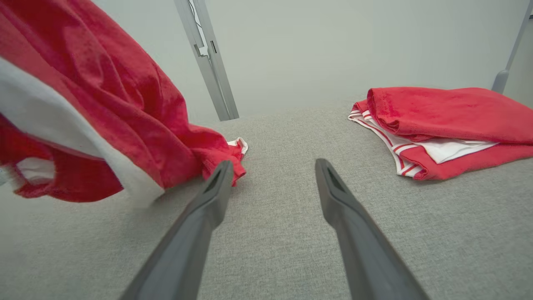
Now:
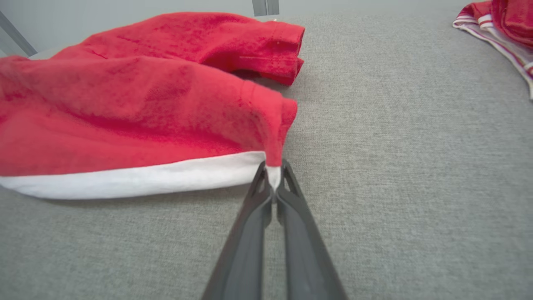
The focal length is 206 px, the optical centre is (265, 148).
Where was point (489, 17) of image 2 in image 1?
[368, 112]
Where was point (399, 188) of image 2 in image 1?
[306, 267]
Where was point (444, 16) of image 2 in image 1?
[344, 110]
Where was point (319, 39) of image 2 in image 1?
[255, 146]
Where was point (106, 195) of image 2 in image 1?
out of view
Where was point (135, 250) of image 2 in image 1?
out of view
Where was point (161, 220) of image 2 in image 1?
out of view
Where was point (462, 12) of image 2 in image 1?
[353, 108]
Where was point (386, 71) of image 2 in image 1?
[299, 169]
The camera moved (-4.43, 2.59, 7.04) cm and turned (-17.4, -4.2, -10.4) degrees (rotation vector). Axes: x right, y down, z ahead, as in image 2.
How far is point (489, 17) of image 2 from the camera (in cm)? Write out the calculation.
Match in image 1: (368, 112)
Lens distortion: too large to triangulate
Depth ≈ 20.1 cm
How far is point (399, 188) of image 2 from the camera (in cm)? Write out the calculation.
Match in image 1: (306, 267)
Lens distortion: small
Without the rotation = (306, 267) rotated by (17.4, 4.2, 10.4) degrees = (301, 201)
Shift in x = 301 − 399 = -98 px
Pixels from centre = 301 − 265 = 36 px
Depth = (focal length × move right − pixels from centre × move ahead) ÷ shift = (206 × (-4.43) − 36 × 7.04) ÷ (-98) = (-912.58 − 253.44) ÷ (-98) = -1166.02 ÷ (-98) = 11.9 cm
